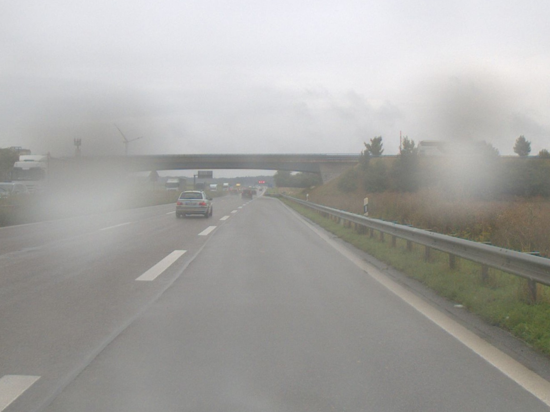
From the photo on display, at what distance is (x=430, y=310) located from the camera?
9.59 meters

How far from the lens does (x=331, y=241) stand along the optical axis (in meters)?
23.5

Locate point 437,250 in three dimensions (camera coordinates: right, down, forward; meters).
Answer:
(3.56, 0.92, 15.77)

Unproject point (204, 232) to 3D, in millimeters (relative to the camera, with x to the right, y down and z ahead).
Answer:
(-2529, 915, 25896)

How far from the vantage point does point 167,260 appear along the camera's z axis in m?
15.5

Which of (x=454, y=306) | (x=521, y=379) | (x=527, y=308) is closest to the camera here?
(x=521, y=379)

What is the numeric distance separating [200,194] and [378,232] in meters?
15.0

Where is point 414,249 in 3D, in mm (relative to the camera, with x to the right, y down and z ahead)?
(3373, 1013, 17522)

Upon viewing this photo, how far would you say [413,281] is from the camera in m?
12.8

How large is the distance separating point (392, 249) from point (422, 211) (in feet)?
42.3

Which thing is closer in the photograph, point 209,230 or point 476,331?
point 476,331

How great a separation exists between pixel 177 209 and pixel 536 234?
2227 centimetres

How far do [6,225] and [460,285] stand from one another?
2170 cm

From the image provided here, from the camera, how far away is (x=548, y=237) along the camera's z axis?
17.4 m

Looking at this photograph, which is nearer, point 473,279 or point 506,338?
point 506,338

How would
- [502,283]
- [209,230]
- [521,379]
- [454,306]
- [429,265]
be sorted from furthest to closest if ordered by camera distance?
[209,230], [429,265], [502,283], [454,306], [521,379]

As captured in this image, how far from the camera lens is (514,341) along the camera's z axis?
7850 mm

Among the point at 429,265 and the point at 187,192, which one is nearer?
the point at 429,265

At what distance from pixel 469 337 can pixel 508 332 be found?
29.7 inches

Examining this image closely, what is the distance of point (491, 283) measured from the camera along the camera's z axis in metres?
11.6

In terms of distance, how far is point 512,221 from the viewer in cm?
2040

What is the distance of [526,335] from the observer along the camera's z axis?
800 centimetres

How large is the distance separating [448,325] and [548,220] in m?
10.2
